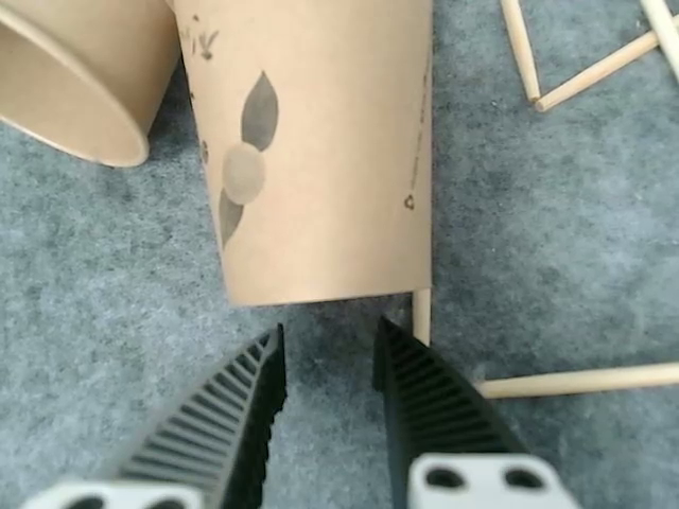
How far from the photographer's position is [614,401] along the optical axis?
120mm

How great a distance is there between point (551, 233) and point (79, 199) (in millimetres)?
136

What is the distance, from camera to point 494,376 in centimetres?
12.5

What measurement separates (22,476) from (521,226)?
158 millimetres

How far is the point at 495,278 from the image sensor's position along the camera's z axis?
12.8 cm

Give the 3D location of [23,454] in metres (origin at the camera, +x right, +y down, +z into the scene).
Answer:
(-0.088, 0.060, 0.140)

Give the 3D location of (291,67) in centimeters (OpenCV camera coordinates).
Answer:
(-0.6, -3.2, 8.5)

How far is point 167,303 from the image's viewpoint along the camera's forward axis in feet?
0.453

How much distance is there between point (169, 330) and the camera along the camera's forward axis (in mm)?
137

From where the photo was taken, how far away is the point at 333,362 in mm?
131

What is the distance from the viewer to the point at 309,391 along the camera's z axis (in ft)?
0.429

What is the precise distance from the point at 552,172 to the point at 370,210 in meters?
0.067

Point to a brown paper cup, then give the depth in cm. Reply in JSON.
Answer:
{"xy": [318, 147], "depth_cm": 8.6}

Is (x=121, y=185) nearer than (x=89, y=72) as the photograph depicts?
No

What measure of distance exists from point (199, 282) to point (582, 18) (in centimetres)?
12.9

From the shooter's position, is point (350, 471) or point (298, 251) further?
point (350, 471)

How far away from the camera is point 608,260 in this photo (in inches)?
4.89
